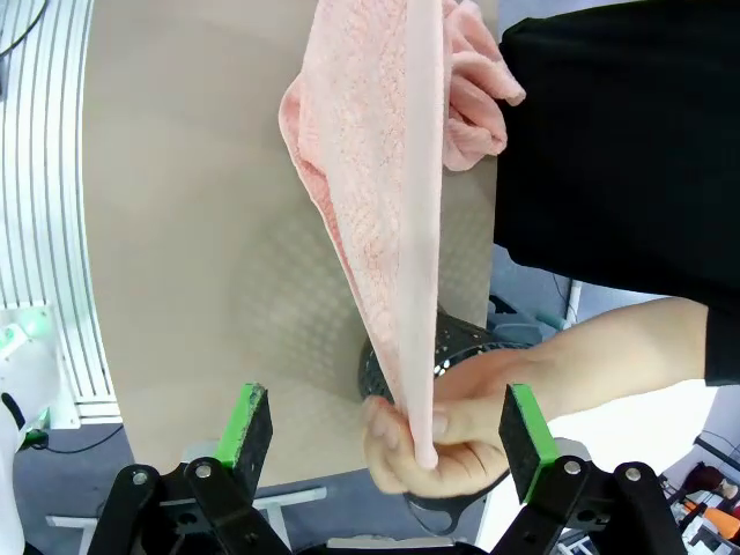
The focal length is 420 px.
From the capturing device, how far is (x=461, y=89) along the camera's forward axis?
49.7cm

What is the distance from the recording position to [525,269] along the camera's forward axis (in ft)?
6.14

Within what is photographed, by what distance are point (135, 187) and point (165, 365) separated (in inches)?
9.67

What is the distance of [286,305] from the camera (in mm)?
568

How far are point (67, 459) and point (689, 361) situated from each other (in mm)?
2068

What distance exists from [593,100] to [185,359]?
64.1cm

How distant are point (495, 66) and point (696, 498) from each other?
189.87 inches

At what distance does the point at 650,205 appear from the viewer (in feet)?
1.32

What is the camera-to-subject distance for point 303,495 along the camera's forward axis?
1740mm

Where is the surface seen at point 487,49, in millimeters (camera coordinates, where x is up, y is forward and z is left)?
(337, 517, -165)

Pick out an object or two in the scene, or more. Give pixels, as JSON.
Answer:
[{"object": "towel", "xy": [399, 231]}]

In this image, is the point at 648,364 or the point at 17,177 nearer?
the point at 648,364

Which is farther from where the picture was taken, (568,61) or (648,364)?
(568,61)

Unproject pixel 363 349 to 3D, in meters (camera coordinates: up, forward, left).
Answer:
(-0.098, 0.626, 0.012)

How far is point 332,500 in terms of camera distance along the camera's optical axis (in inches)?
72.34

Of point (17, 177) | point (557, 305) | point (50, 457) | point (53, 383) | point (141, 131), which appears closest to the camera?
point (141, 131)

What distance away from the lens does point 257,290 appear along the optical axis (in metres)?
0.55

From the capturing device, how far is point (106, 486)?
4.772 ft
